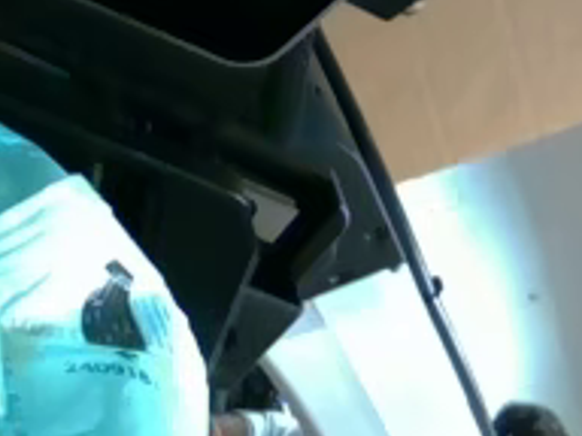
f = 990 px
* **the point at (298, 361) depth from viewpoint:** 32.0 cm
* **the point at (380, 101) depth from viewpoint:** 93.2 cm
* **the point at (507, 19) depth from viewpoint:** 92.5 cm
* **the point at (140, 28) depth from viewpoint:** 15.7 cm
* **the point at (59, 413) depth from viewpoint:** 7.1 cm
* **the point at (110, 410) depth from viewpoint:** 7.3 cm
